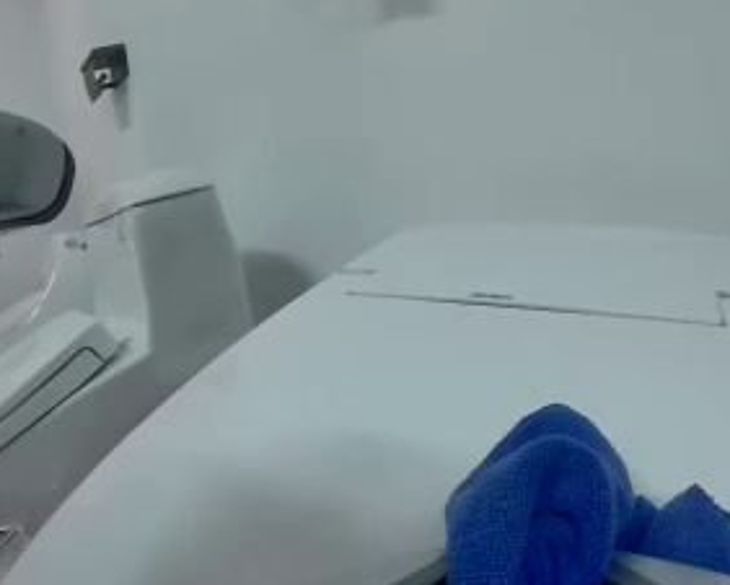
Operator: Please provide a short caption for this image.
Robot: Blue cloth over a white bathroom surface
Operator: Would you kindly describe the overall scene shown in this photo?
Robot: The photo shows a bathroom with pale walls and a white toilet on the left. A broad, smooth white surface with thin dark seams fills much of the foreground. A bunched blue cloth appears at the lower right, and a small dark fixture is mounted on the wall at the upper left.
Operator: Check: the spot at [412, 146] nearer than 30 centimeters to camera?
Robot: no
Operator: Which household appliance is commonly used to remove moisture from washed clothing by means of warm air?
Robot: A tumble dryer
